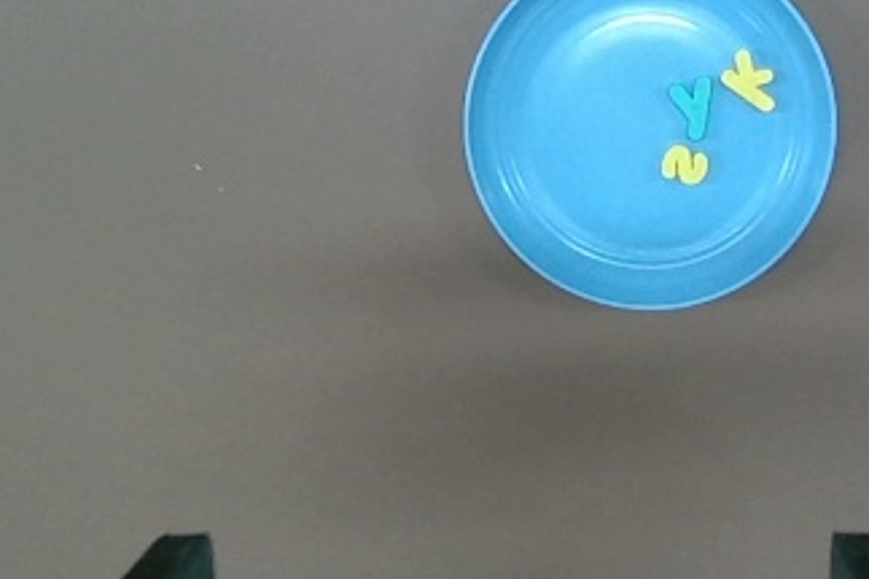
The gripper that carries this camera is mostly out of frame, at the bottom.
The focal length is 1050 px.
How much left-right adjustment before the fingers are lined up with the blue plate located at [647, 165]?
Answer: From here, 4.0 cm to the right.
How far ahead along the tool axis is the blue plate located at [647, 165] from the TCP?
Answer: Roughly 41.3 cm.
